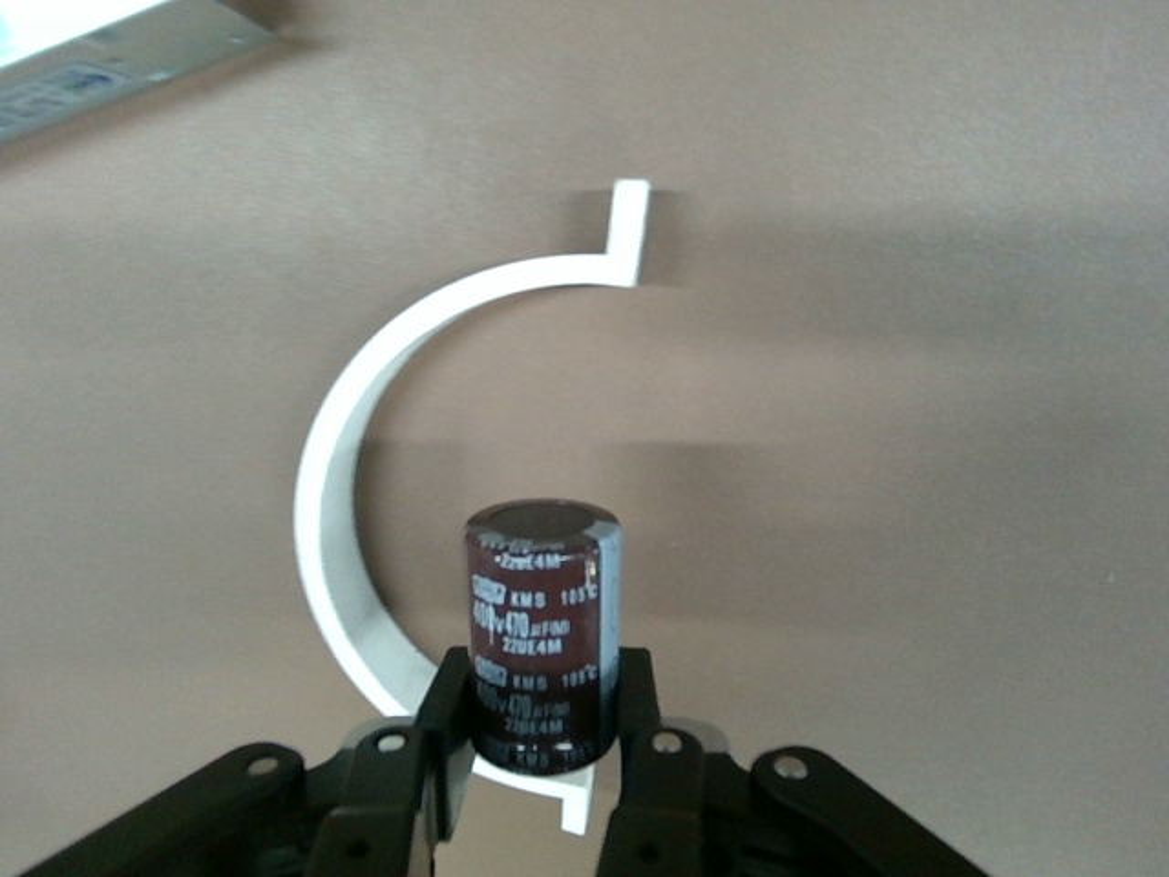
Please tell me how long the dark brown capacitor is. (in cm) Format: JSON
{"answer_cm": 5.0}

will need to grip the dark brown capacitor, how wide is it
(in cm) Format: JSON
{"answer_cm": 2.7}

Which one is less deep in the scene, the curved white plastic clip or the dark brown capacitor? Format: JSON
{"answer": "dark brown capacitor"}

